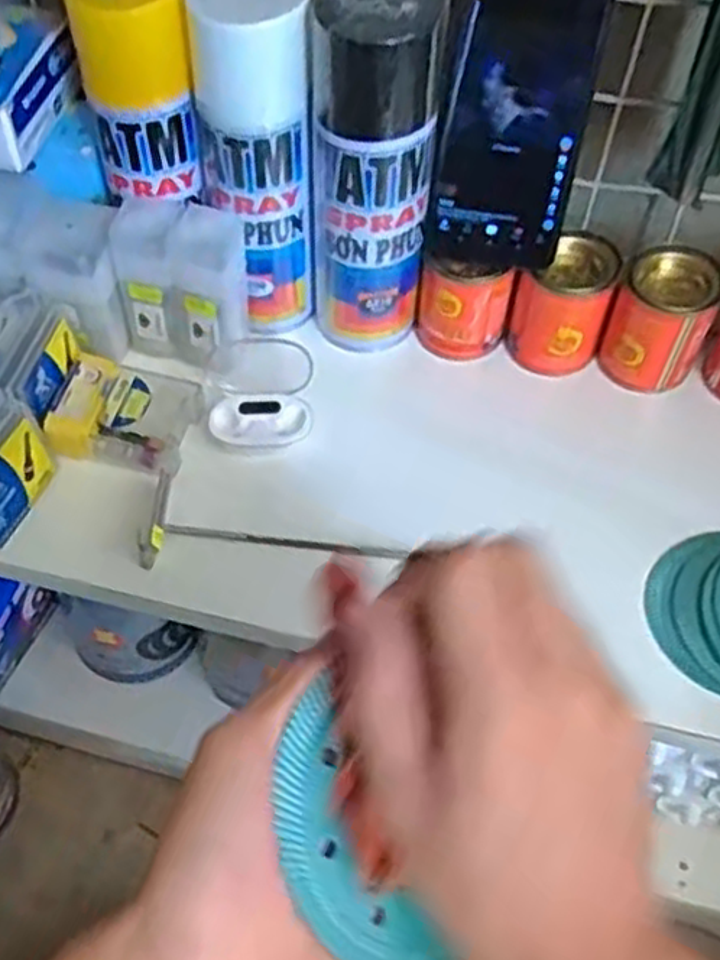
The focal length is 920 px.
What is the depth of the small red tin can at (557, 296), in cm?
56.0
